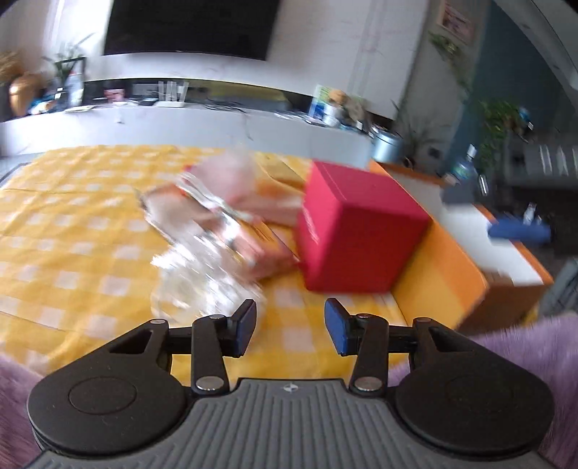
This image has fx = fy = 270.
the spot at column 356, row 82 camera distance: 178.5 centimetres
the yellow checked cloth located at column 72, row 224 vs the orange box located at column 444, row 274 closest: the orange box
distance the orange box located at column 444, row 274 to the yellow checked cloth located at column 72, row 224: 46.6 centimetres
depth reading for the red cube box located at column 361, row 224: 25.5 centimetres
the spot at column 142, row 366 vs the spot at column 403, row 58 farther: the spot at column 403, row 58
